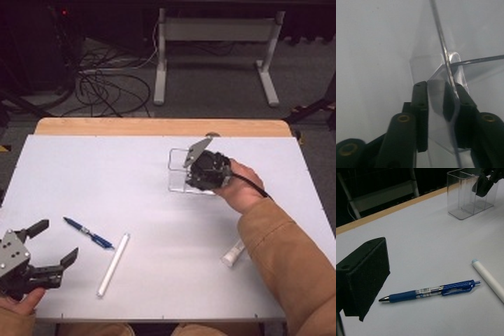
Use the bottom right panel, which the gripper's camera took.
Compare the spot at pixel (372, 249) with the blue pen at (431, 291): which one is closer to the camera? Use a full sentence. Of the blue pen at (431, 291) and the spot at pixel (372, 249), the one nearer the lens is the spot at pixel (372, 249).
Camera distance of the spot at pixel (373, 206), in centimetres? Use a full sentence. The spot at pixel (373, 206) has a depth from the camera of 185.1 cm.
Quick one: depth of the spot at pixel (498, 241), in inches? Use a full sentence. The distance between the lens and the spot at pixel (498, 241) is 11.3 in.
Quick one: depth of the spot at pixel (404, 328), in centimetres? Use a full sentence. From the viewpoint of this photo, the spot at pixel (404, 328) is 19.3 cm away.
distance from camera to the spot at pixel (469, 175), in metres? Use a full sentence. Along the camera's viewing axis, the spot at pixel (469, 175) is 0.369 m out.
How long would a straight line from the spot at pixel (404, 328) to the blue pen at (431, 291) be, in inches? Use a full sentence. Going straight from the spot at pixel (404, 328) to the blue pen at (431, 291) covers 2.3 in.
